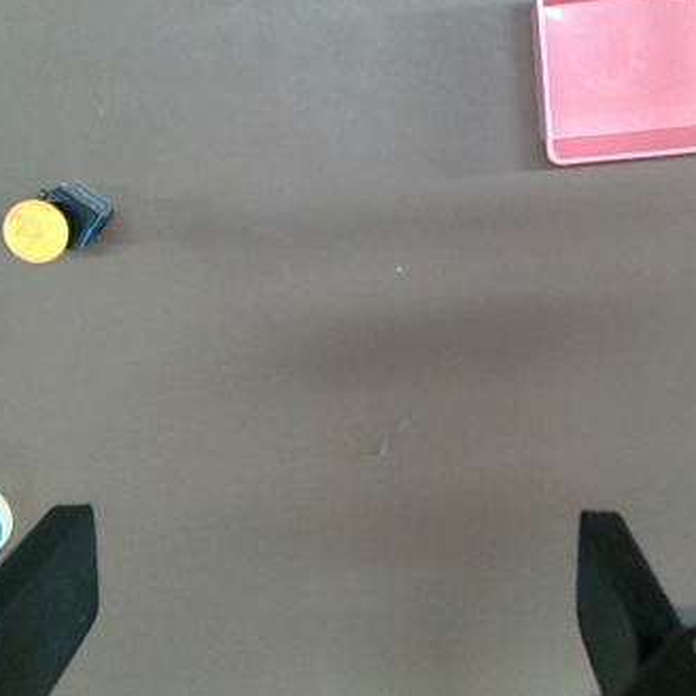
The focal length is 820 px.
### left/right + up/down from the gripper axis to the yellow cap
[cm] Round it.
left 21, then up 3

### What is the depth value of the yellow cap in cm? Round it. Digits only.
49

